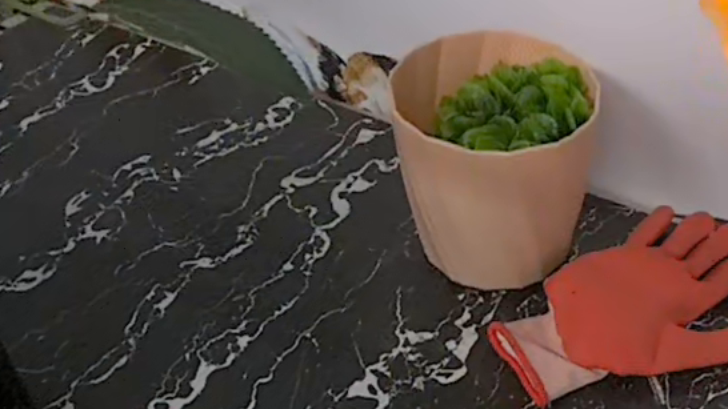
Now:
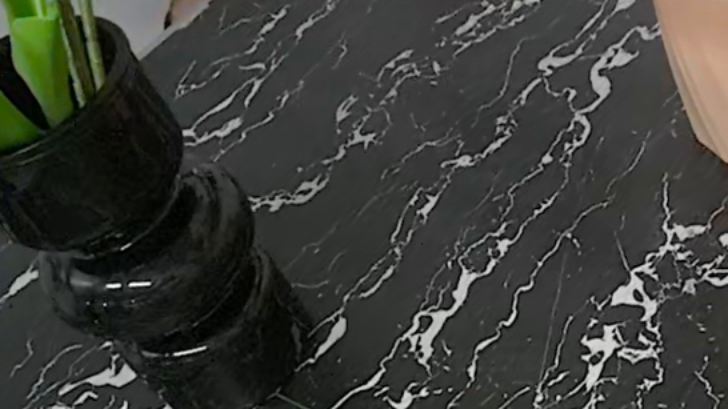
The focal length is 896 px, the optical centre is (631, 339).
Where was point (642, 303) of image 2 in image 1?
[375, 396]
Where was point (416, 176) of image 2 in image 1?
[154, 273]
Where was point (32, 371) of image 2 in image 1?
out of view
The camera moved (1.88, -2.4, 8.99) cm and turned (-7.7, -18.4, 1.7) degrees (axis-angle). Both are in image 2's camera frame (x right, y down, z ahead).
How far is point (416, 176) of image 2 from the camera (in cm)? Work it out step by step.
Match in image 1: (154, 273)
Lens distortion: small, but non-square pixels can throw off triangulation
Depth by eye: about 57.6 cm
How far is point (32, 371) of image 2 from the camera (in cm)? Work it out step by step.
Match in image 1: out of view, so can't triangulate
Depth by eye: about 54.2 cm
